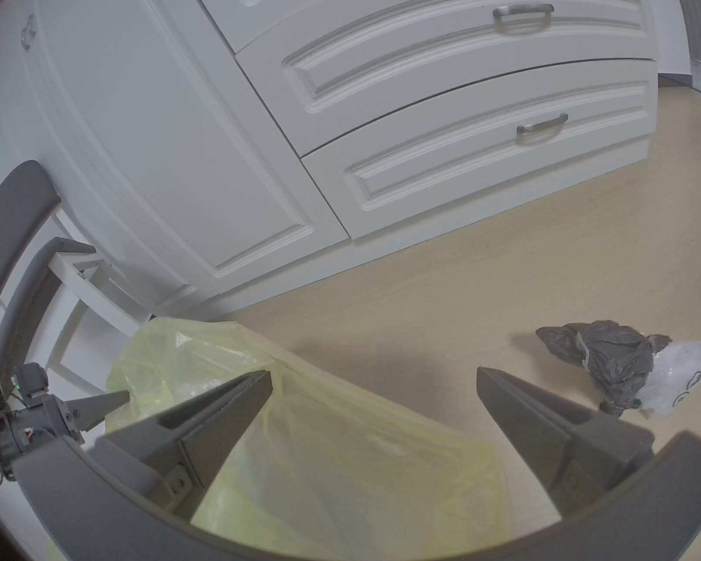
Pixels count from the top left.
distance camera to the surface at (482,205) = 38 cm
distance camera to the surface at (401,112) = 26 cm
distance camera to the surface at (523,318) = 27 cm
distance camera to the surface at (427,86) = 23 cm
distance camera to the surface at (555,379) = 20 cm
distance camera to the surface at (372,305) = 42 cm
